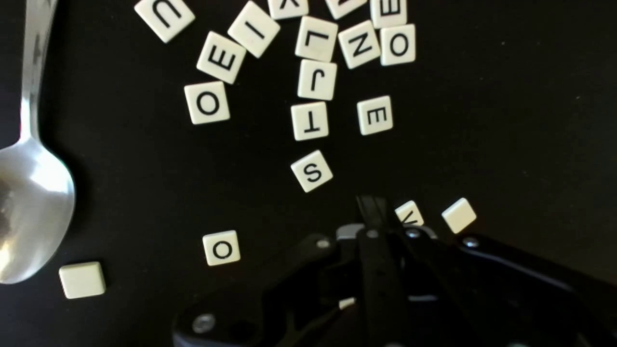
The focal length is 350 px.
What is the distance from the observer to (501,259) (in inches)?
4.35

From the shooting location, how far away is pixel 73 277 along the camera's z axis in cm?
19.0

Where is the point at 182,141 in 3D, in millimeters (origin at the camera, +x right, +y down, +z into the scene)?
(-66, -18, 182)

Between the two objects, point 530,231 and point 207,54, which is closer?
point 207,54

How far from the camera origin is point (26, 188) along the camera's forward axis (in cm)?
16.3

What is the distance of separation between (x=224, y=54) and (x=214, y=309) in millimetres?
125

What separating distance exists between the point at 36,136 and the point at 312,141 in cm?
13.2

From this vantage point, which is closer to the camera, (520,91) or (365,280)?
(365,280)

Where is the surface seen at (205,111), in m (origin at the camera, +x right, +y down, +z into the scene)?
(-0.053, -0.033, 0.179)

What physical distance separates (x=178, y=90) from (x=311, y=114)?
0.069 metres

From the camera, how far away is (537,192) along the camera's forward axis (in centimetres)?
24.8

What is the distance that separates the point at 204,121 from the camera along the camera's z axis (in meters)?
0.180

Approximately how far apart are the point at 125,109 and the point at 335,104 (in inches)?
4.19

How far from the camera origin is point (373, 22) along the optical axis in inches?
7.23

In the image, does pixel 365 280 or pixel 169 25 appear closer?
pixel 365 280

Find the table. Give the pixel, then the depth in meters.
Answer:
(506,121), 0.224 meters

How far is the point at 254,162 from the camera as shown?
0.639 ft

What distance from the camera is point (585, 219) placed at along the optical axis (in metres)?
0.267
